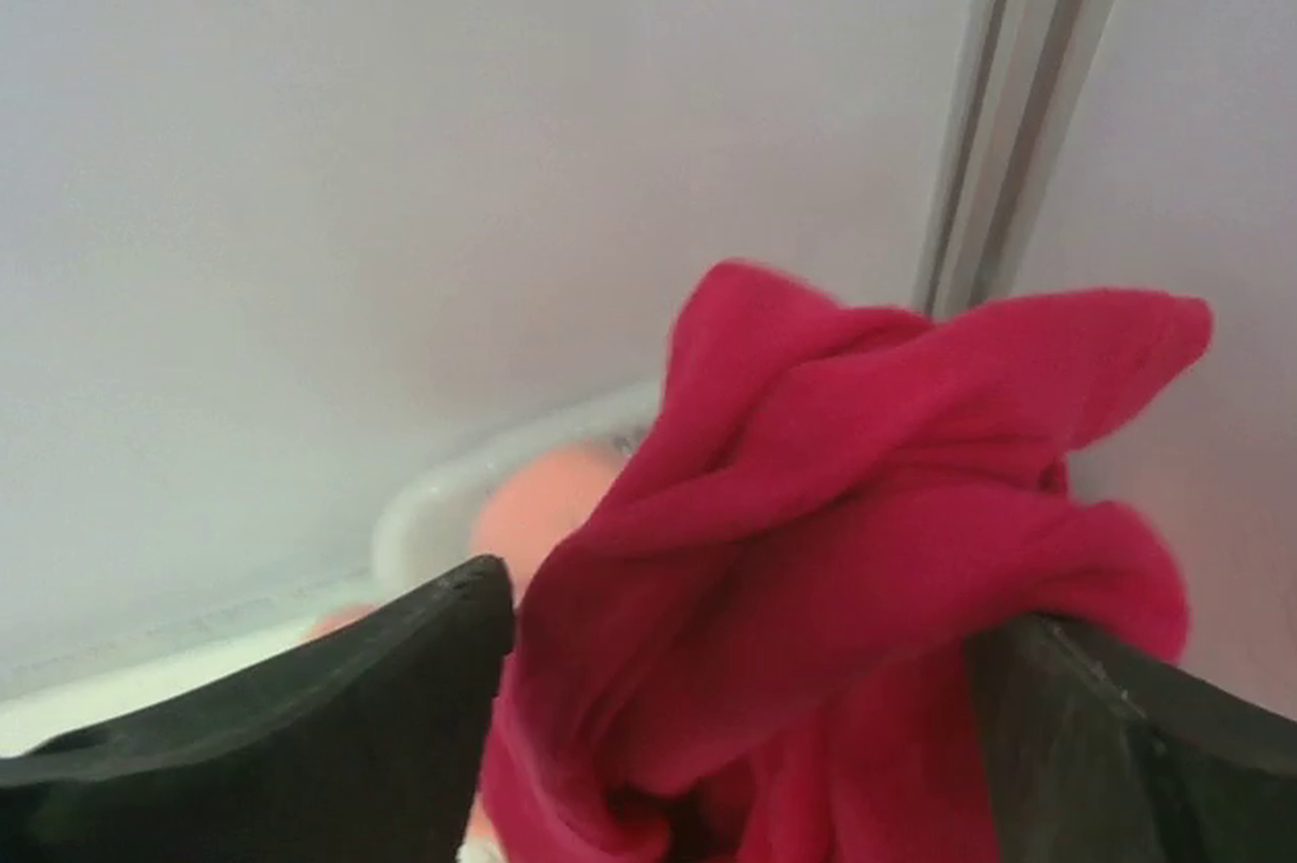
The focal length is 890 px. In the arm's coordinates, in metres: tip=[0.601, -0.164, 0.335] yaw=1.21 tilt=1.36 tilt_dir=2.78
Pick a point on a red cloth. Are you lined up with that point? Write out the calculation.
Red cloth: at (732, 783)
Where the gripper would land, going straight down: (728, 581)
Gap right in the image: about 0.000 m
Gap up in the image: about -0.032 m
Image right, in the arm's axes = (cos(yaw), sin(yaw)) = (cos(1.21), sin(1.21)) = (0.353, 0.936)
Image up, in the arm's axes = (-sin(yaw), cos(yaw)) = (-0.936, 0.353)
Move = gap right * image right + gap up * image up = 0.000 * (0.353, 0.936) + (-0.032) * (-0.936, 0.353) = (0.030, -0.011) m
Goal = tip + move = (0.601, -0.164) + (0.030, -0.011) = (0.631, -0.175) m
Distance to move = sqrt(0.030^2 + (-0.011)^2) = 0.032 m
Lined up (within 0.02 m)? 0.032 >= 0.02, so no
